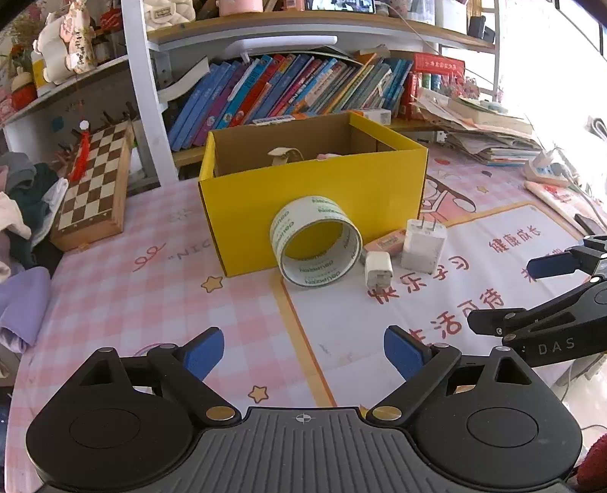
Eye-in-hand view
range to point (508, 360) - 7.2 centimetres
depth at point (396, 323) - 24.5 centimetres
point (539, 181) range from camera - 47.2 centimetres
point (508, 360)–point (330, 61) distance - 68.5 centimetres
point (176, 101) depth from viewpoint - 54.4 centimetres
camera depth of point (494, 157) - 53.1 centimetres
front-most of point (330, 61), point (259, 23) - Point (259, 23)
